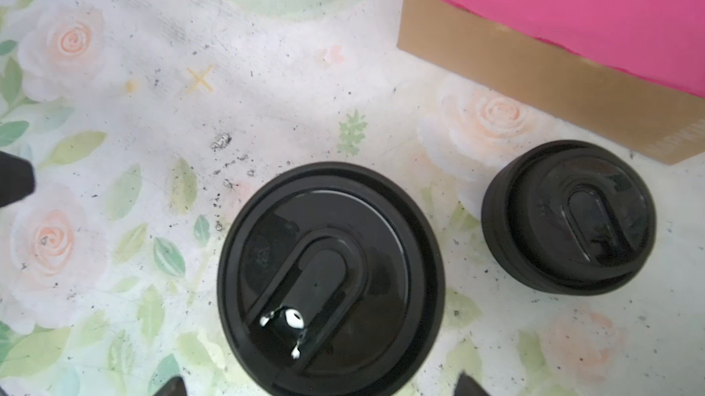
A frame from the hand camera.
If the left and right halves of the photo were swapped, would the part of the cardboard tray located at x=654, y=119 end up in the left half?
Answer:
yes
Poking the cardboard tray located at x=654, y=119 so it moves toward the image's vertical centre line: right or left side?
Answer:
right
